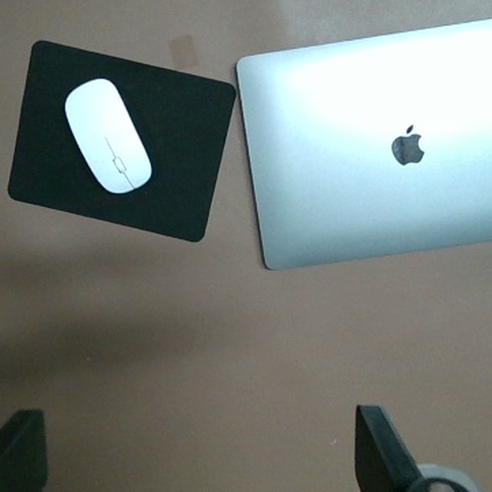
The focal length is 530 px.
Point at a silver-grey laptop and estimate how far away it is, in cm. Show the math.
Pixel: (415, 140)
Opposite edges: (395, 35), (425, 249)
Size in the image = √((425 - 395)² + (249 - 35)²) = 216 px
True size ≈ 20.8 cm
Distance from the camera = focal length × true size / size in the image = 530 × 20.8 / 216 = 51.0 cm
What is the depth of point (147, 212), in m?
0.532
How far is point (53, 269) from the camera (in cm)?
54.7
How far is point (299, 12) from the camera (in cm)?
49.7
